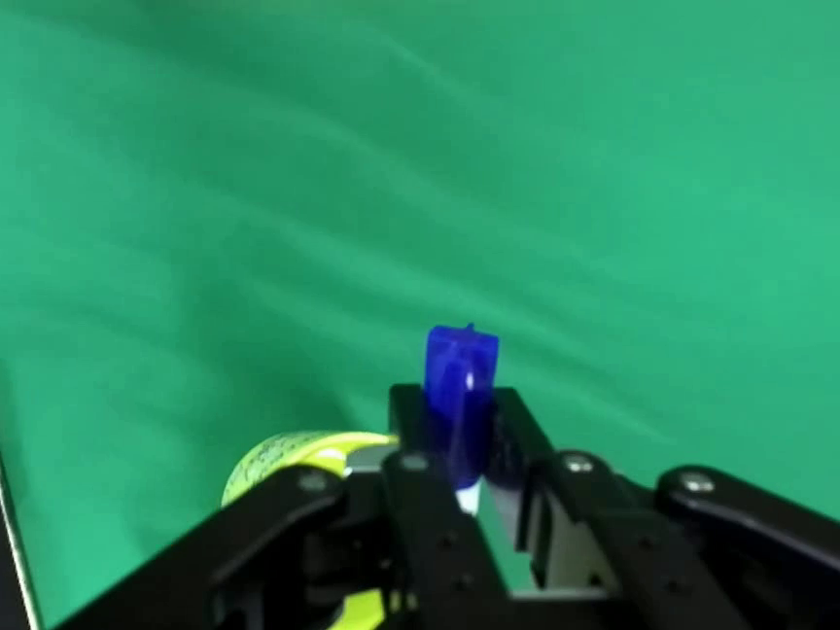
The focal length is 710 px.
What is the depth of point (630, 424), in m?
0.424
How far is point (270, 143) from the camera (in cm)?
37.7
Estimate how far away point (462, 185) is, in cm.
40.7
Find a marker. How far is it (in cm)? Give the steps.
Location: (462, 389)
Opposite edges: (427, 405), (492, 410)
Apparent size = √((492 - 427)² + (410 - 405)²) = 65 px
True size ≈ 1.5 cm
Depth = focal length · true size / apparent size = 710 · 1.5 / 65 = 16.4 cm
